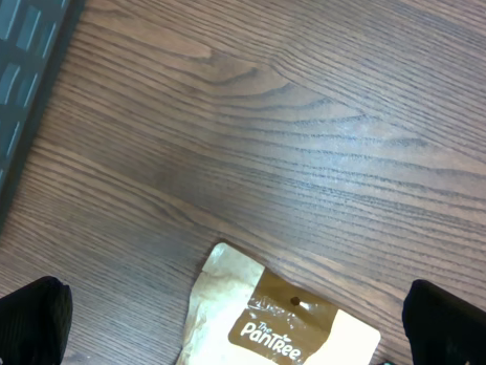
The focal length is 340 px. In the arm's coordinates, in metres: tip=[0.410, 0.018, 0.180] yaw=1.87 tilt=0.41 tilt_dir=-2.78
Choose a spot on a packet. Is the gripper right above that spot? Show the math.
Packet: at (259, 322)
Going straight down, the gripper lands at: (235, 208)
Offset right in the image ≈ 0.019 m
Offset up in the image ≈ -0.087 m
Image right, in the arm's axes = (cos(yaw), sin(yaw)) = (cos(1.87), sin(1.87)) = (-0.295, 0.956)
Image up, in the arm's axes = (-sin(yaw), cos(yaw)) = (-0.956, -0.295)
Move = offset right × image right + offset up × image up = 0.019 × (-0.295, 0.956) + (-0.087) × (-0.956, -0.295) = (0.078, 0.044) m
Target = tip + move = (0.410, 0.018) + (0.078, 0.044) = (0.488, 0.062) m
Length of the move = √(0.078² + 0.044²) = 0.090 m
Lined up (within 0.02 m)? 0.090 ≥ 0.02, so no
